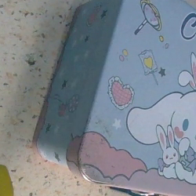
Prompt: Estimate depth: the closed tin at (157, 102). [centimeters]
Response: approximately 19.0 cm

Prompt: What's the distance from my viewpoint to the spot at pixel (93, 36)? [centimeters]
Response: approximately 19.7 cm

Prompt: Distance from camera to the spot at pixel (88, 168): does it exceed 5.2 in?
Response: yep

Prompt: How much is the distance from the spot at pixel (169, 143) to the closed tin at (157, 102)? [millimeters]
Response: approximately 28 mm

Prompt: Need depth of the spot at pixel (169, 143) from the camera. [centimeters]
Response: approximately 19.5 cm

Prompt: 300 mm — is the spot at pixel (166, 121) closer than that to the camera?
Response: yep

